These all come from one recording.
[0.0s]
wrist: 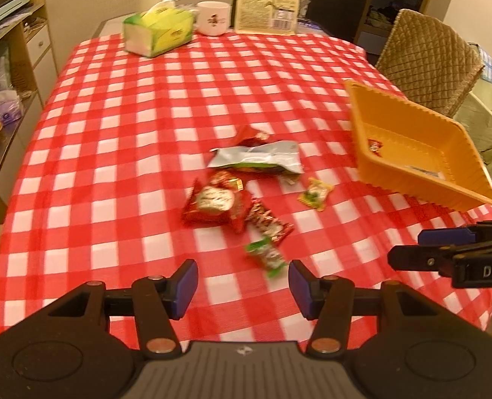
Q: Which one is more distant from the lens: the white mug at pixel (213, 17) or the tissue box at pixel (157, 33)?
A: white mug
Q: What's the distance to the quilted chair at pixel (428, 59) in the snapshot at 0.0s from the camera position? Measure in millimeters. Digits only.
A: 815
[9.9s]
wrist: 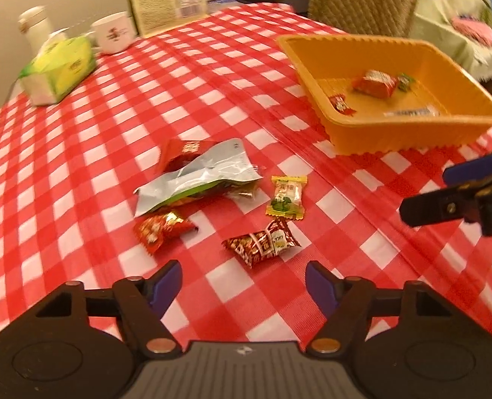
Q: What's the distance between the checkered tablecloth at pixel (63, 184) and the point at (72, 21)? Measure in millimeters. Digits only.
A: 1138
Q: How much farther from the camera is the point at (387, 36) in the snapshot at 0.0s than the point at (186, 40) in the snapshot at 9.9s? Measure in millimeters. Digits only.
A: 2286
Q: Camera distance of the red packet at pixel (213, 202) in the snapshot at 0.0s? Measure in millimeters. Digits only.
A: 279
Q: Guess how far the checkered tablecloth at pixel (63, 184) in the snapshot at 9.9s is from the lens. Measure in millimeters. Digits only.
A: 277
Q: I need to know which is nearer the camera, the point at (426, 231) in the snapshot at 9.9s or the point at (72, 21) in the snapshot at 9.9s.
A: point at (426, 231) in the snapshot at 9.9s
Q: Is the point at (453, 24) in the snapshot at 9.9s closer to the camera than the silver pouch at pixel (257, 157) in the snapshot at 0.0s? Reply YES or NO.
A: NO
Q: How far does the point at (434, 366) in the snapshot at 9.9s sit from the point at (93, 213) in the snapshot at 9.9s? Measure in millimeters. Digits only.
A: 282
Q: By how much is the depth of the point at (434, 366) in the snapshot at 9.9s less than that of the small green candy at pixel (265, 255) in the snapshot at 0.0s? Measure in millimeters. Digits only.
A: 222
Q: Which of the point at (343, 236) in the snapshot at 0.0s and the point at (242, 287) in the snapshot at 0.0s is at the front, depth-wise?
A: point at (242, 287) in the snapshot at 0.0s
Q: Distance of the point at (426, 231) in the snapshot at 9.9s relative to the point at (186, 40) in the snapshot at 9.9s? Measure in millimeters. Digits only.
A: 552
